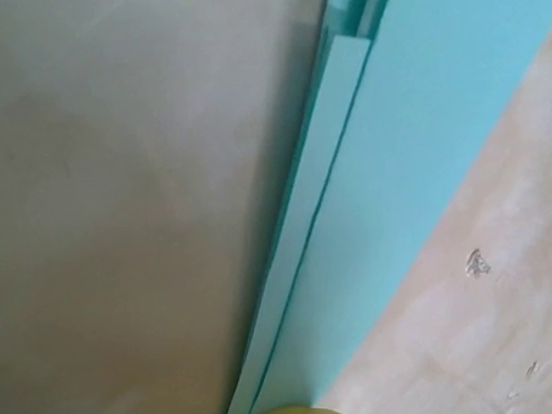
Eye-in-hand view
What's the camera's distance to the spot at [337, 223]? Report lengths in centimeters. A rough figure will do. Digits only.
7
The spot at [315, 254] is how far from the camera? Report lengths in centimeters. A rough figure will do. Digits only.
7
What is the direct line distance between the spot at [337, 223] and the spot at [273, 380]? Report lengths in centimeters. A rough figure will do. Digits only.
3
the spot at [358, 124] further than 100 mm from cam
Nope
